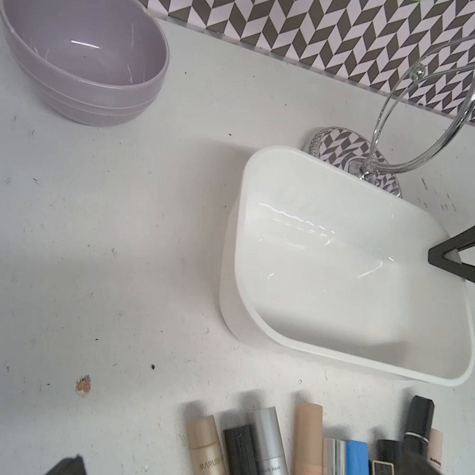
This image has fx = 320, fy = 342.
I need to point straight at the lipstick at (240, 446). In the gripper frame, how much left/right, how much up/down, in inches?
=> 0.4 in to the right / 4.7 in down
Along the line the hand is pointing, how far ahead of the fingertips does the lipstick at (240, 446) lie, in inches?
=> 3.9 in
